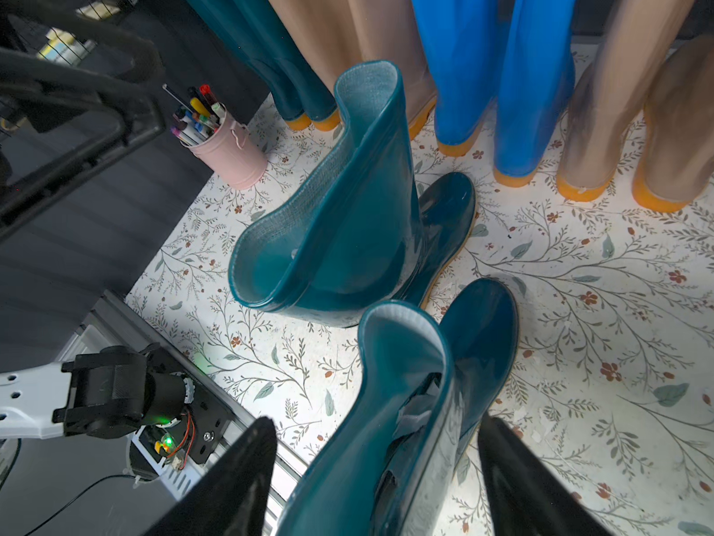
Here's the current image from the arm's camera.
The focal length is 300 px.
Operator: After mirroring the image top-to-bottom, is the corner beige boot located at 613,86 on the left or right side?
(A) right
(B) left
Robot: A
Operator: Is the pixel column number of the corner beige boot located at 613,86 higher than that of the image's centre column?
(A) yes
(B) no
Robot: A
